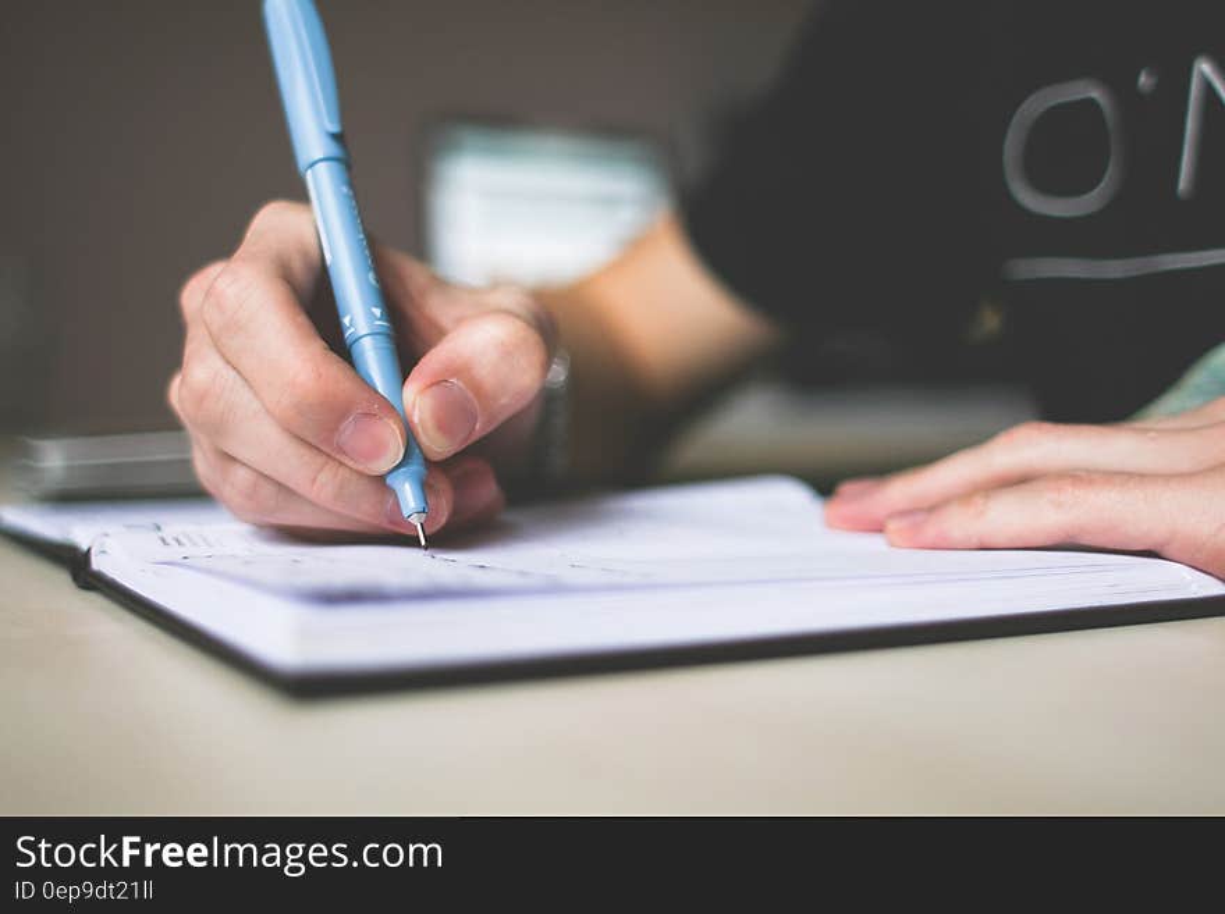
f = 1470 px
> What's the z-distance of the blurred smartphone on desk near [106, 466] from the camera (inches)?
17.2 inches
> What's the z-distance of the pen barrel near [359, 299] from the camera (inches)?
12.2 inches
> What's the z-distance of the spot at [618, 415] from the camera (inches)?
23.0 inches
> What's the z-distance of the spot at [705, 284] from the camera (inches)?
24.1 inches
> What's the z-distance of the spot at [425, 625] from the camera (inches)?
9.1 inches
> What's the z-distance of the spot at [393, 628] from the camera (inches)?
9.0 inches
